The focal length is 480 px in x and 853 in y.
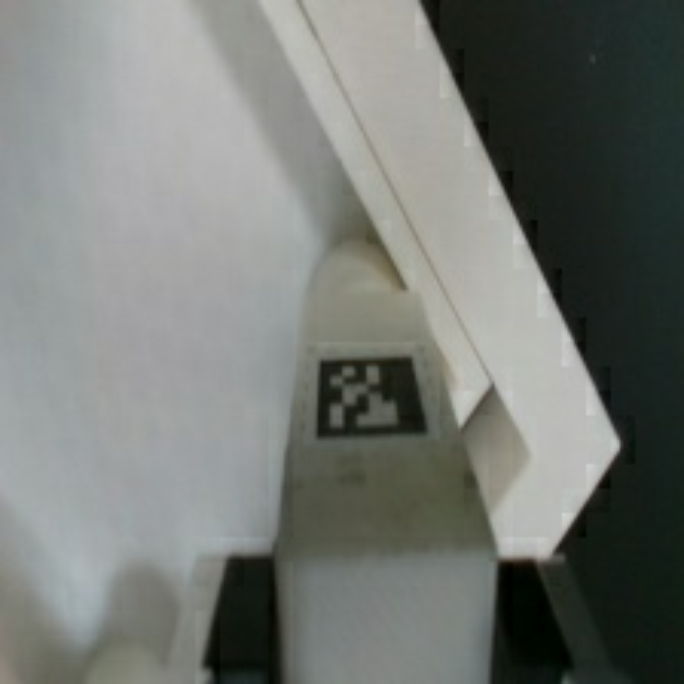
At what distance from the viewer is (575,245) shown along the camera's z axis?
0.529 feet

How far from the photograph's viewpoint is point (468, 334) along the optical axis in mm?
132

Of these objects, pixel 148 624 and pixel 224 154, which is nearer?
pixel 224 154

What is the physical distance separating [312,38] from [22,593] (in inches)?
5.83

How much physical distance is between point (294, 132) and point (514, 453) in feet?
0.28

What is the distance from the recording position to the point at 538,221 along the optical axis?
158 millimetres

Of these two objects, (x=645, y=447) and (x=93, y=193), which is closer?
(x=93, y=193)

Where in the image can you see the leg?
(374, 459)

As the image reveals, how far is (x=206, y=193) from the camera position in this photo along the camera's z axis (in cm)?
14.7

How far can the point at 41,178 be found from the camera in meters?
0.14

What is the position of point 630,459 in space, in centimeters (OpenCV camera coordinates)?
(10.5, 2.6, 17.9)

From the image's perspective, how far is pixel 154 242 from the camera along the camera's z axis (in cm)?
14.9

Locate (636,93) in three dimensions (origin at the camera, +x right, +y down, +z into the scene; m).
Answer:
(0.092, -0.043, 0.153)

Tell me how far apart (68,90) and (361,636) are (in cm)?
12.6

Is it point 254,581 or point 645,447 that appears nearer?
point 254,581

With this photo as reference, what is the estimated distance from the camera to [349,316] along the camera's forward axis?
10.2 cm

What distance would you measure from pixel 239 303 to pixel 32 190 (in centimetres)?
6.2

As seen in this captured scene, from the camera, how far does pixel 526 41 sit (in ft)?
0.48
